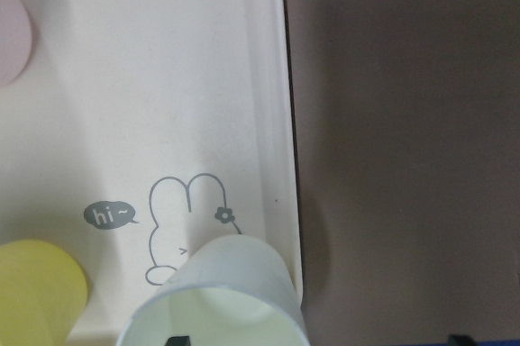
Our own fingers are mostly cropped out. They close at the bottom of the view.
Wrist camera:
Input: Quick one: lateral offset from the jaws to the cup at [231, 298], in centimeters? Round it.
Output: Left 5 centimeters
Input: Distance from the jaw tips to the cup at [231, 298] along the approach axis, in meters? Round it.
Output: Approx. 0.08 meters
